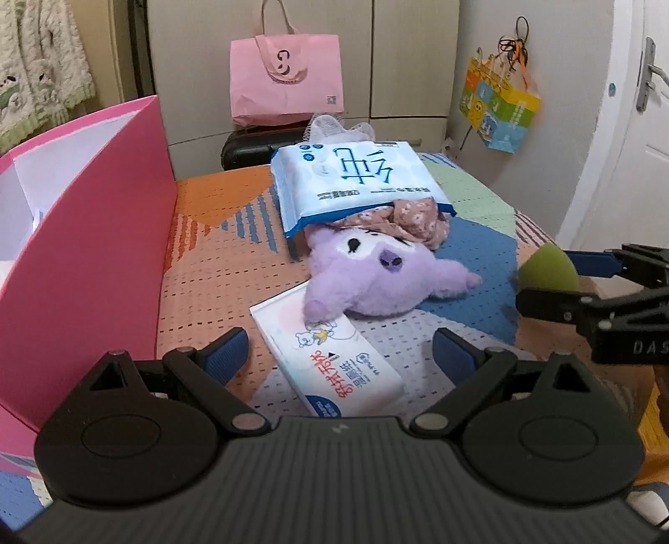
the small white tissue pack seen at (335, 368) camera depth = 5.4 inches
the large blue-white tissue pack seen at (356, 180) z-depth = 8.1 inches
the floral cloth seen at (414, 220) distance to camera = 7.4 inches
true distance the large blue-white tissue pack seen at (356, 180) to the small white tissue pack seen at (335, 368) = 4.9 inches
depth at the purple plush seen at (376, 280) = 6.5 inches
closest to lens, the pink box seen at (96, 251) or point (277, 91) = the pink box seen at (96, 251)
